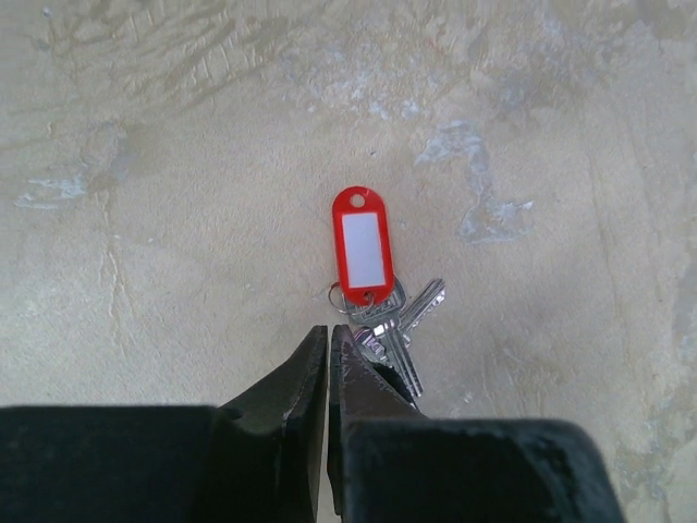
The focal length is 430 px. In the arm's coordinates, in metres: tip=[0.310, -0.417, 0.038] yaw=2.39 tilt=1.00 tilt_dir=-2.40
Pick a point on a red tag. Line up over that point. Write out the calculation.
Red tag: pixel (362, 242)
Where the gripper would land: (326, 336)
Offset right in the picture ~ 0.014 m
Offset up in the picture ~ 0.038 m
Picture right, in the arm's axes = (cos(yaw), sin(yaw)) = (cos(2.39), sin(2.39)) = (-0.731, 0.683)
Picture up, in the arm's axes = (-sin(yaw), cos(yaw)) = (-0.683, -0.731)
Move = offset right * picture right + offset up * picture up = 0.014 * (-0.731, 0.683) + 0.038 * (-0.683, -0.731) = (-0.036, -0.018) m
New position = tip + move = (0.310, -0.417) + (-0.036, -0.018) = (0.274, -0.435) m
Length of the move = sqrt((-0.036)**2 + (-0.018)**2) = 0.040 m
Already lined up (within 0.02 m)? 0.040 >= 0.02, so no
